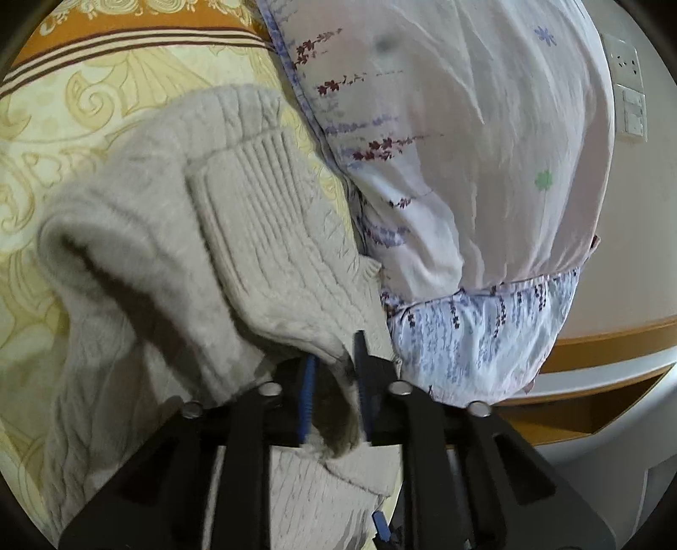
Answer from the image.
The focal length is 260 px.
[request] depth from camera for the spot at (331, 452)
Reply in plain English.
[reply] The spot at (331, 452) appears at a camera distance of 6 inches.
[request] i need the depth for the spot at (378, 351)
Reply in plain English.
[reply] The distance between the lens and the spot at (378, 351) is 12 inches.
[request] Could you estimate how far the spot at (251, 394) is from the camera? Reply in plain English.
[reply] The range from the camera to the spot at (251, 394) is 3 inches.
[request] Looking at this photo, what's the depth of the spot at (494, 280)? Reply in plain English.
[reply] From where the picture was taken, the spot at (494, 280) is about 12 inches away.
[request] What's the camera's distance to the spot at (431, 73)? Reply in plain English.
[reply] The z-distance from the camera to the spot at (431, 73) is 5 inches.
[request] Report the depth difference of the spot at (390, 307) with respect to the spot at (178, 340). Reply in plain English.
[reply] The distance from the camera to the spot at (390, 307) exceeds that to the spot at (178, 340) by 11 inches.
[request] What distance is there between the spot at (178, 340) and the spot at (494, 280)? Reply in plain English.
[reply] A straight line from the spot at (178, 340) to the spot at (494, 280) would be 14 inches long.
